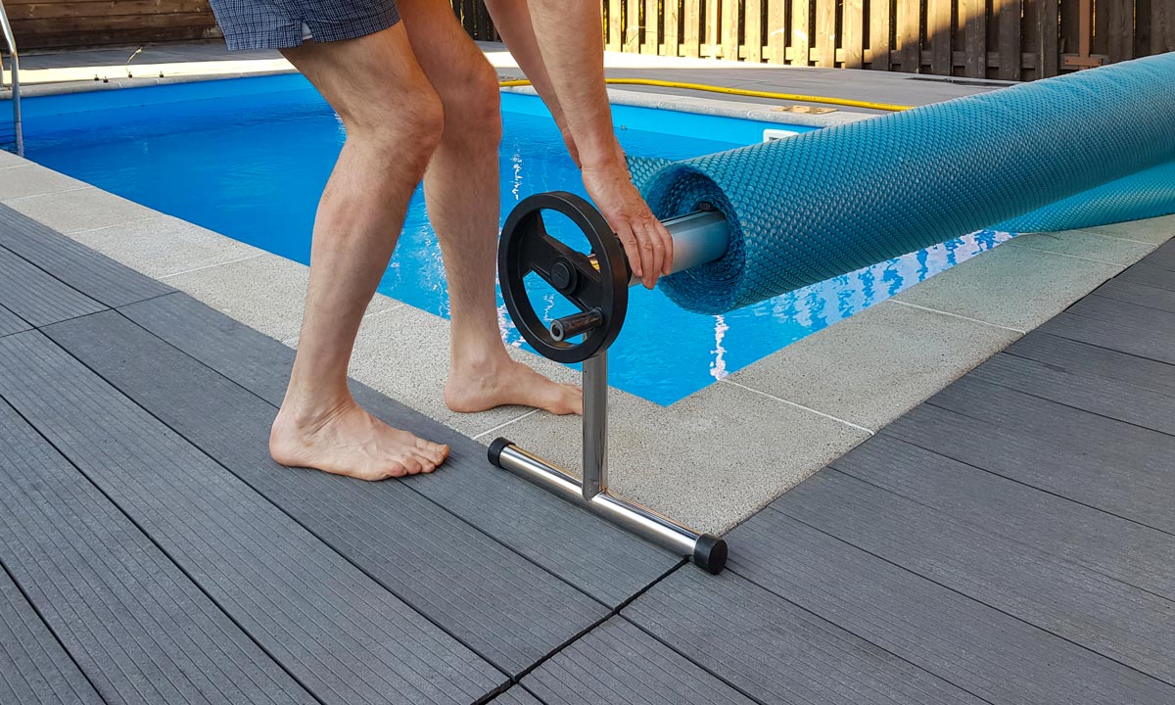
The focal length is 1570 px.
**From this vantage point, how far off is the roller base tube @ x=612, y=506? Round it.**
2.3 meters

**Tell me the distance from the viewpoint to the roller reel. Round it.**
2.1 meters

